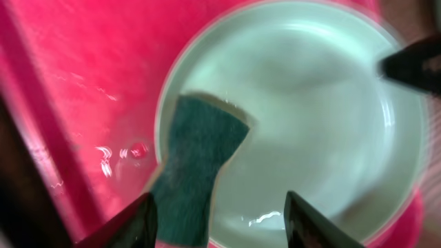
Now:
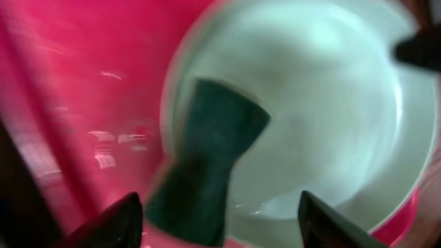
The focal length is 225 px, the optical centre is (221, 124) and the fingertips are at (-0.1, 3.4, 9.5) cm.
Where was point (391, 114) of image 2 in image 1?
[381, 126]
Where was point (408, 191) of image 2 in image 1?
[402, 200]
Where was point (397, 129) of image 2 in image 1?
[388, 140]
